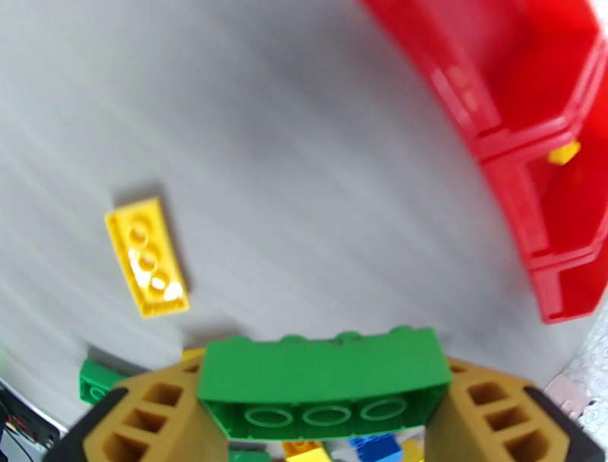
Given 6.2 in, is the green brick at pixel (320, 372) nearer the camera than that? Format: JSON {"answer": true}
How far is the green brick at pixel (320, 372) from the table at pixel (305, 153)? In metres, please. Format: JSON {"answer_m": 0.129}
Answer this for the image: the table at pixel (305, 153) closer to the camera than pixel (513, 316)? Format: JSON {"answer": true}
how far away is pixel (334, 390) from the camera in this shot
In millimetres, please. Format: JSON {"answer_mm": 65}
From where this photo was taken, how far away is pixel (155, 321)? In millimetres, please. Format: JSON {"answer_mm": 174}
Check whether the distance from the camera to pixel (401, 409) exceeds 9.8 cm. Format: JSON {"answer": false}
